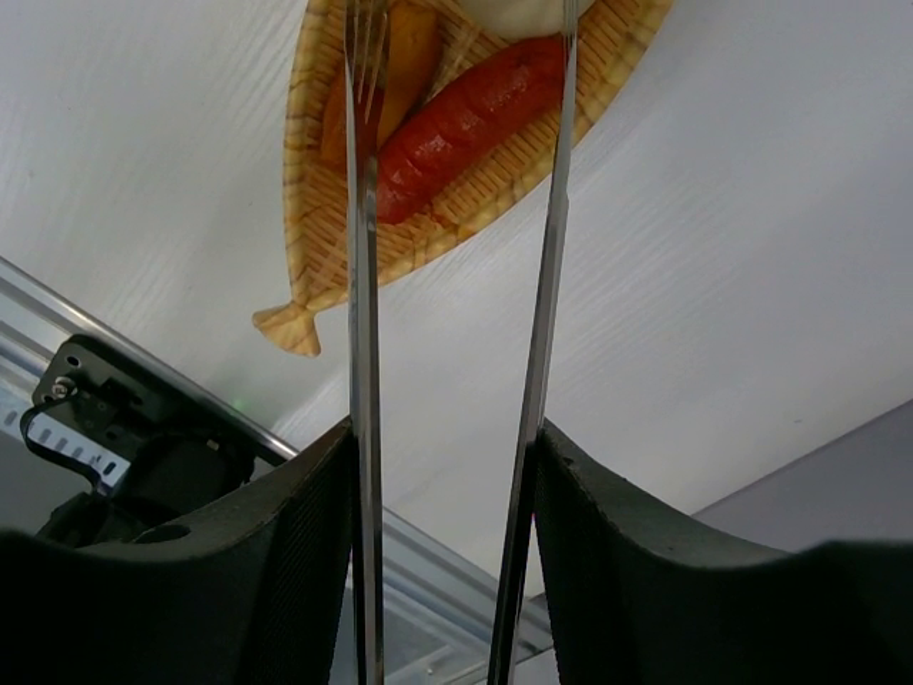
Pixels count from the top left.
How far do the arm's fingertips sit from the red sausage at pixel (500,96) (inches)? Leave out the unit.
4.8
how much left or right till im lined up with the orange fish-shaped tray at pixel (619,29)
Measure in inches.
right by 2.4
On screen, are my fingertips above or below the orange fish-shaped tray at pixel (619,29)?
below
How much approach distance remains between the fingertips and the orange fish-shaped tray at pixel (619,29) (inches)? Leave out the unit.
5.0
